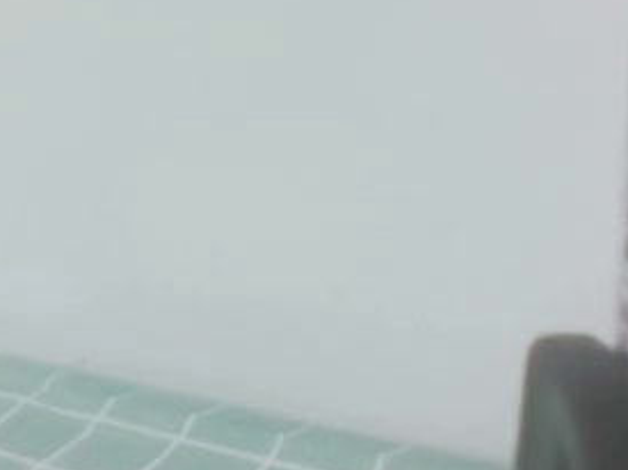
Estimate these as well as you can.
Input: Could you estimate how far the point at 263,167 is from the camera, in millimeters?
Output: I'd say 555 millimeters.
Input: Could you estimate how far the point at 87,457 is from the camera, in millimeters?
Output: I'd say 614 millimeters.
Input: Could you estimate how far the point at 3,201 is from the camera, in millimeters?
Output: I'd say 645 millimeters.
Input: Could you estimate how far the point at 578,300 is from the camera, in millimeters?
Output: I'd say 509 millimeters.
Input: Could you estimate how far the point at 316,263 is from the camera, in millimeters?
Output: I'd say 564 millimeters.
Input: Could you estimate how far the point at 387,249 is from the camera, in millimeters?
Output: I'd say 542 millimeters.
